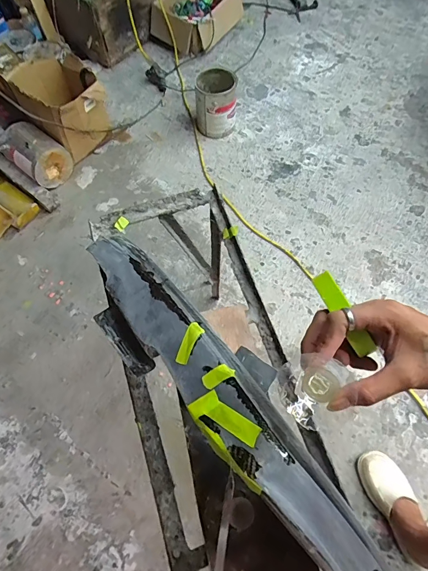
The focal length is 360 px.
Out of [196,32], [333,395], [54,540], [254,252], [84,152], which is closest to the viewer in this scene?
[333,395]

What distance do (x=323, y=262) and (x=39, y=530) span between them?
3.830ft

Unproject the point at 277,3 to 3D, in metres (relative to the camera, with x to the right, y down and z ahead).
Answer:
(0.365, -1.621, 2.063)

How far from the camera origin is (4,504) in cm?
96.5

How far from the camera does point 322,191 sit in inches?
55.78

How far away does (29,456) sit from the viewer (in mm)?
1017

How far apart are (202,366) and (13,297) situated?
1.093 meters

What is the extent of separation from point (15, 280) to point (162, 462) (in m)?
1.025

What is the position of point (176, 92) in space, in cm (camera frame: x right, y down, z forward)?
(-17.7, -91.8, 171.1)

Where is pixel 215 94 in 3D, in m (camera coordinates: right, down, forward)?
(0.005, -0.742, 1.401)

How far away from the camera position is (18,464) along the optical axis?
1.007 metres

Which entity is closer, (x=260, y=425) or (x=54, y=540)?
(x=260, y=425)

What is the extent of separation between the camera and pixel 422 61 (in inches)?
67.03

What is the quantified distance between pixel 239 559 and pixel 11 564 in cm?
80.2

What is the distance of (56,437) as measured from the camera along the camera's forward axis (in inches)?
40.83

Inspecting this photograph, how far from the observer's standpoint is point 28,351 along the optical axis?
115.5cm

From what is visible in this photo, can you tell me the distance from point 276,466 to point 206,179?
51.70 inches

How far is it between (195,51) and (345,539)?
208.2 cm

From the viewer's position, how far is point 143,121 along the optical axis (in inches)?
64.61

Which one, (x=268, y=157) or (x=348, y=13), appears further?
(x=348, y=13)

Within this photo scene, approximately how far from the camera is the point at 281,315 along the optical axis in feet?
3.933

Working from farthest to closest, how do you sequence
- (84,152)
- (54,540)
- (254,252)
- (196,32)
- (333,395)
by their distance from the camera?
1. (196,32)
2. (84,152)
3. (254,252)
4. (54,540)
5. (333,395)

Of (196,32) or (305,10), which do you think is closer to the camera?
(196,32)
